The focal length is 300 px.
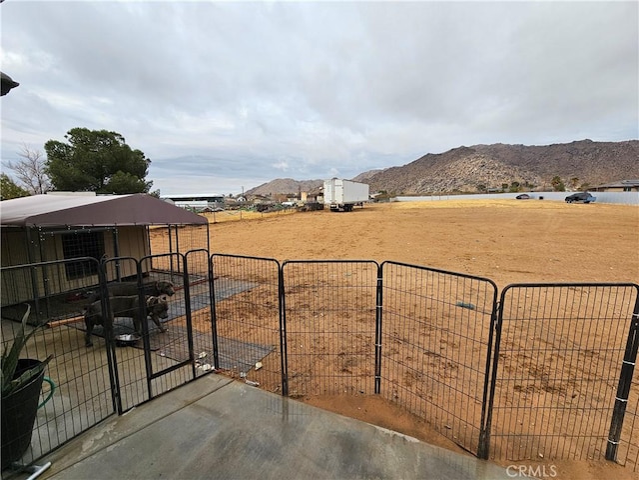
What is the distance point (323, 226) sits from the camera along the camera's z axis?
2159 centimetres

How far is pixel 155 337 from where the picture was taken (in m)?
4.74

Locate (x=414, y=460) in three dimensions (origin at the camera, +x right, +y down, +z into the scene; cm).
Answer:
(73, 168, 228)

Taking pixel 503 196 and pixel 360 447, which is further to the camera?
pixel 503 196

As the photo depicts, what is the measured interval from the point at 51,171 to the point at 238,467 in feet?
94.9

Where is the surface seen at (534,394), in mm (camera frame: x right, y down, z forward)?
(2347, 1683, 3260)

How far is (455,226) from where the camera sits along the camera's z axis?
19.5 metres

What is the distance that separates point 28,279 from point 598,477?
9.29 m

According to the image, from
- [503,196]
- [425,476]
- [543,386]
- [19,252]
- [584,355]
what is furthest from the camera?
[503,196]

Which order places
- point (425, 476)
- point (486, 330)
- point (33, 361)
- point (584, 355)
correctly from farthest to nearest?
point (486, 330) > point (584, 355) > point (33, 361) > point (425, 476)

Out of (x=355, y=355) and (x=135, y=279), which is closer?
(x=355, y=355)

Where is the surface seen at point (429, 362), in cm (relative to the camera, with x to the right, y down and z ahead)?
(145, 160, 392)

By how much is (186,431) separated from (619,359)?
532 cm

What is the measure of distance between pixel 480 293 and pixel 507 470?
5.37 metres

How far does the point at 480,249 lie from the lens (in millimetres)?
12109

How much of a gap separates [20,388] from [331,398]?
101 inches

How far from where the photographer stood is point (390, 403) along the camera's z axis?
3078 millimetres

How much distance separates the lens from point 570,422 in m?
2.87

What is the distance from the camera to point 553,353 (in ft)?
13.6

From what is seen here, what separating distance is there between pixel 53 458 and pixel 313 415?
6.77ft

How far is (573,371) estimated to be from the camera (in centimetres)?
370

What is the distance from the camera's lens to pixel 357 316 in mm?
5574

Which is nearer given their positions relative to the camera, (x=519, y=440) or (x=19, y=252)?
(x=519, y=440)
